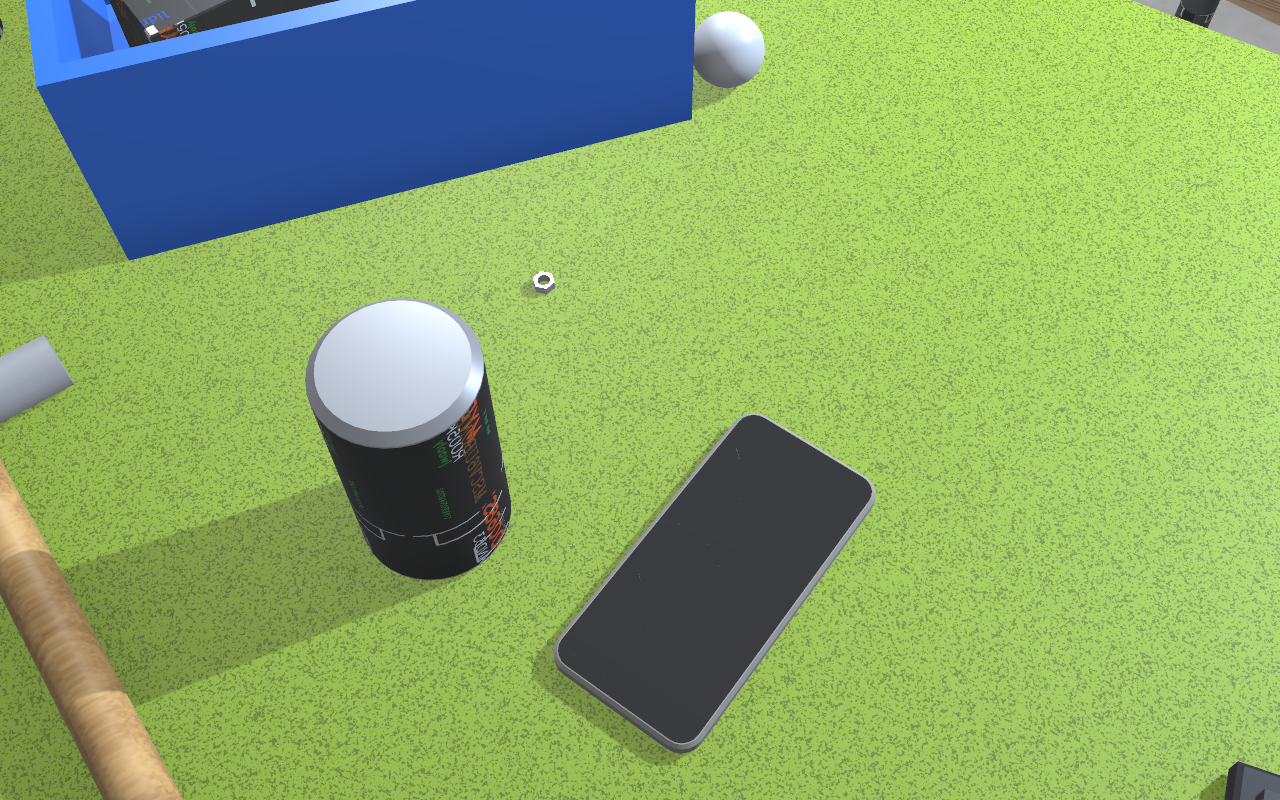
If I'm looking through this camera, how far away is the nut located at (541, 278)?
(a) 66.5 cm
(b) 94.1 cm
a
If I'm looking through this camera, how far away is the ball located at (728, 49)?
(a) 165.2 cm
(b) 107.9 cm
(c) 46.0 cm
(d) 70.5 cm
d
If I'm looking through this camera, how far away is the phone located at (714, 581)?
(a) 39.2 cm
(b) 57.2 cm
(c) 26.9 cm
b
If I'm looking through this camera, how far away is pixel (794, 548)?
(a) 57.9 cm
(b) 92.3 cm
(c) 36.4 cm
a
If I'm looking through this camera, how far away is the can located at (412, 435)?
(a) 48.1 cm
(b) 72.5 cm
a
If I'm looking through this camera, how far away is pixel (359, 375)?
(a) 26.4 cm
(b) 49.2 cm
b
